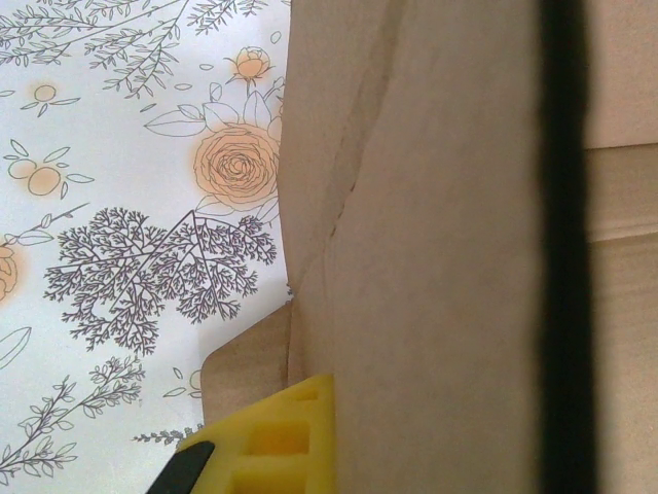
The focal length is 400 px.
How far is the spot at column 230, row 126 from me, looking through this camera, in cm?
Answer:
18.2 cm
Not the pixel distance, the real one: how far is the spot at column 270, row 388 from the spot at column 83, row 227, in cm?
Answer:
9.7 cm
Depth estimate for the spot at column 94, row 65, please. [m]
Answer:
0.180 m
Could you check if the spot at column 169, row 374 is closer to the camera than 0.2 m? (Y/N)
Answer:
Y
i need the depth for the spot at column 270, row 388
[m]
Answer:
0.150 m
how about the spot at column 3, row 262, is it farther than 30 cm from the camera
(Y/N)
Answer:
N
